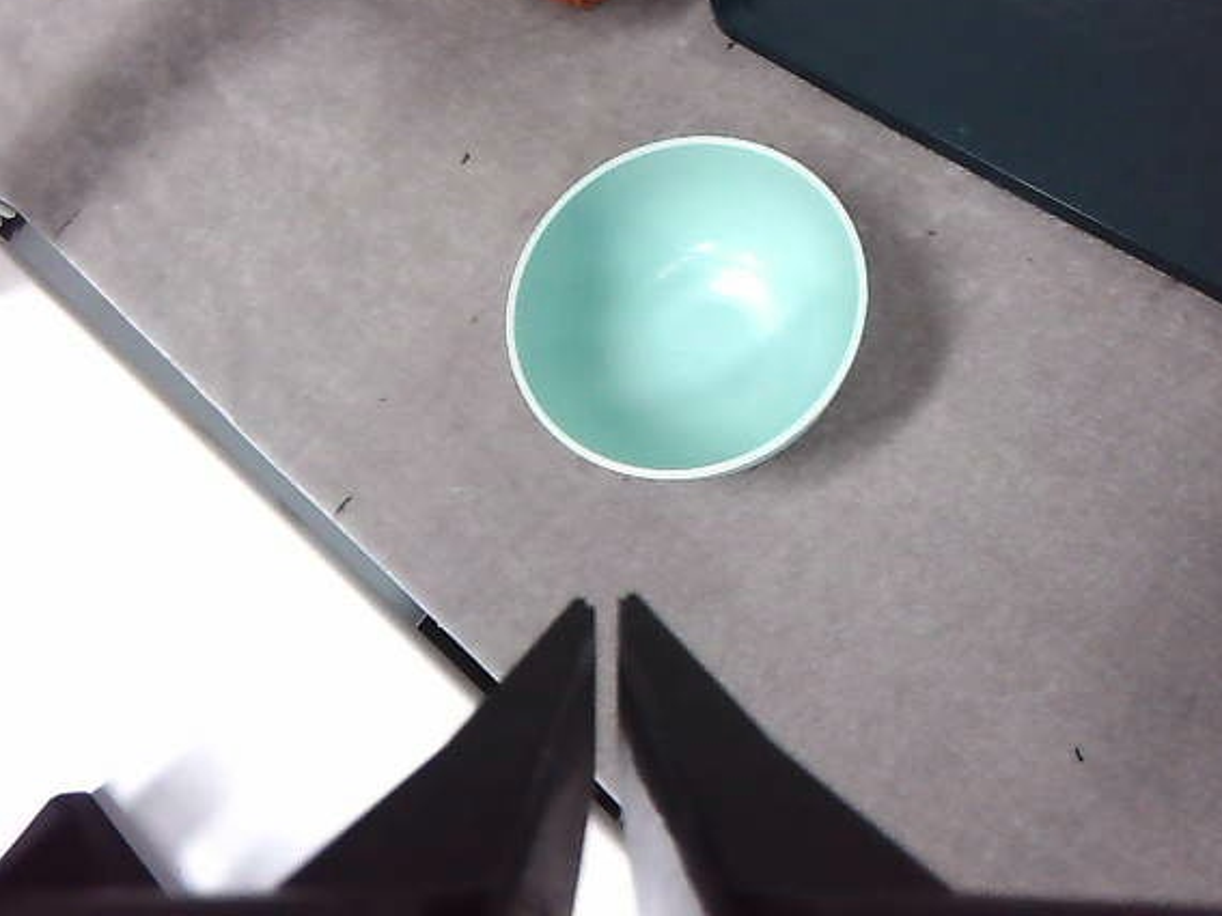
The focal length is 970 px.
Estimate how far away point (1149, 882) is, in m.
0.28
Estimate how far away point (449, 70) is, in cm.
44.5
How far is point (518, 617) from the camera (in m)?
0.36
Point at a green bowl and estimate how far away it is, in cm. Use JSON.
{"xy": [690, 304], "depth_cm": 37.0}
